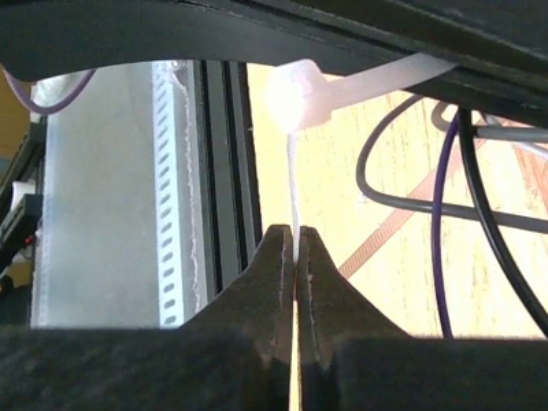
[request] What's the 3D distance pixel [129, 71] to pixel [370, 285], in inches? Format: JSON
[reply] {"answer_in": 14.5}
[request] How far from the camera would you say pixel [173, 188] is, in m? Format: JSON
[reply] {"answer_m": 0.390}
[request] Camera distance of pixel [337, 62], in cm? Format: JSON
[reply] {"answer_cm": 9.0}
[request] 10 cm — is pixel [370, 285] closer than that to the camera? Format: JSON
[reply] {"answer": false}
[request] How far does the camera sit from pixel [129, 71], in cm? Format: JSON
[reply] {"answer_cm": 50.7}
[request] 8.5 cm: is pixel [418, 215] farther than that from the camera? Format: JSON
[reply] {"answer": true}
